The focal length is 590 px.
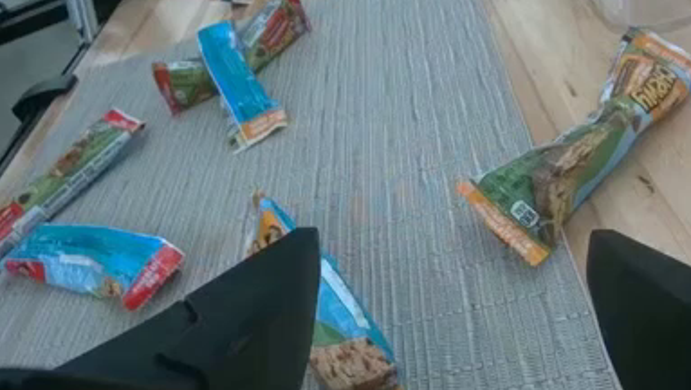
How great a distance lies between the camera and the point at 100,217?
37.8 cm

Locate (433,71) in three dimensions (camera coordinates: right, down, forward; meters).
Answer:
(0.056, -0.078, 0.360)

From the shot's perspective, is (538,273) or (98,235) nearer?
(538,273)

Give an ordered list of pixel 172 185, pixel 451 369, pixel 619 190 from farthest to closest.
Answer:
1. pixel 172 185
2. pixel 619 190
3. pixel 451 369

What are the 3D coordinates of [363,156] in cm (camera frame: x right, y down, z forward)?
(1.1, -2.2, 32.6)

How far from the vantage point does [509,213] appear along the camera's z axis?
233 mm

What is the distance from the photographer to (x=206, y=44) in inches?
16.41

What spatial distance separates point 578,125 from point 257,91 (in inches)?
8.48

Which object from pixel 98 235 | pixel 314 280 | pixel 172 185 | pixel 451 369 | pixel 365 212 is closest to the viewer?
pixel 314 280

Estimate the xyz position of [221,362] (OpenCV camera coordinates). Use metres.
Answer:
(-0.013, 0.018, 0.066)

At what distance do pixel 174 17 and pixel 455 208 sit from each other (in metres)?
0.440

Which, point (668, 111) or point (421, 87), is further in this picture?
point (421, 87)

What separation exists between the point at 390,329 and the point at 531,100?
148 mm

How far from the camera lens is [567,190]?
232mm

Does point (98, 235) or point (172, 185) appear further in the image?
point (172, 185)

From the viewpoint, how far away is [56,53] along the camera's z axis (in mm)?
677

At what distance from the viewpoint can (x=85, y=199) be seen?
400 mm

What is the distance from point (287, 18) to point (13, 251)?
24.2 cm

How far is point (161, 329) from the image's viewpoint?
0.230ft

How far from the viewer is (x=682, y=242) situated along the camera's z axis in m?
0.214

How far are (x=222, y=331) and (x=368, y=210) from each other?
0.742 feet

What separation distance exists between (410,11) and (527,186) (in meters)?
0.235

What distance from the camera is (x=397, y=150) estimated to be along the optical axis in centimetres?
31.9
